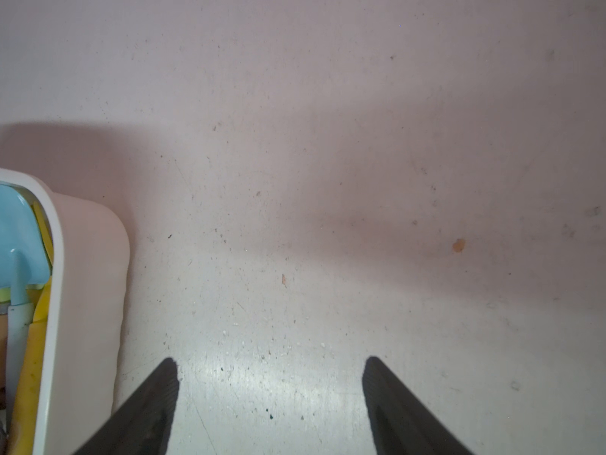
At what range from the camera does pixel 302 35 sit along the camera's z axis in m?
0.188

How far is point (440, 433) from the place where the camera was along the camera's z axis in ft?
0.218

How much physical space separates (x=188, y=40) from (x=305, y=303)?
0.727 feet

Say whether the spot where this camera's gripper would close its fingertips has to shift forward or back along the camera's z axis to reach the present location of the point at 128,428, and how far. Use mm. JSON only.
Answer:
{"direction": "back", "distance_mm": 36}

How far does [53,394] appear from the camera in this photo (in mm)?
137

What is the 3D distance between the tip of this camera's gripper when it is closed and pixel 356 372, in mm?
99

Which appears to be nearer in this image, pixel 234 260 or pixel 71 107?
pixel 234 260

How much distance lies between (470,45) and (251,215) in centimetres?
17.1

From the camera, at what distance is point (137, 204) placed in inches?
8.09

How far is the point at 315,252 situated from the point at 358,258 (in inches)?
1.13

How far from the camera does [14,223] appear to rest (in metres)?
0.187

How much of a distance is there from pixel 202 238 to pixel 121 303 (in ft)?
0.273

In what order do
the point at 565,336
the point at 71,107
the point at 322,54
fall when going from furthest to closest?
the point at 71,107, the point at 322,54, the point at 565,336

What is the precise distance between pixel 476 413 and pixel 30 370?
0.330 metres

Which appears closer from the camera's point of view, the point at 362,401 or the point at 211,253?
the point at 362,401

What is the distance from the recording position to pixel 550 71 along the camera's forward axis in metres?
0.165

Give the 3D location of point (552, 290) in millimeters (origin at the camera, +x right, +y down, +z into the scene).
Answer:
(135, 32, 160)

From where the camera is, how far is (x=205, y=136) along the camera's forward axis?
0.198 m

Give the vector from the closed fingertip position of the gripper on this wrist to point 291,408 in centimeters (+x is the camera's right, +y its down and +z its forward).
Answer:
(0.3, 6.8, 8.4)

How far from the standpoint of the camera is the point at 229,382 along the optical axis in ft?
0.611

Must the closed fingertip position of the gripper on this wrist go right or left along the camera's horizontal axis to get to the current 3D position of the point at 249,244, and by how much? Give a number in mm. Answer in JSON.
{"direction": "left", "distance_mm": 29}

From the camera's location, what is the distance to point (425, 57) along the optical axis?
175 mm

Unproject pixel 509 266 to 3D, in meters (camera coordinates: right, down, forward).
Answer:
(0.116, 0.021, 0.164)

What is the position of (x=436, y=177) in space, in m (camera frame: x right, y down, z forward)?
(0.082, -0.029, 0.171)

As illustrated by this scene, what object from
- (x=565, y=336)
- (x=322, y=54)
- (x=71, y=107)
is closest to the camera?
(x=565, y=336)

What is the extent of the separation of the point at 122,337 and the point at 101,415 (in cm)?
5.4
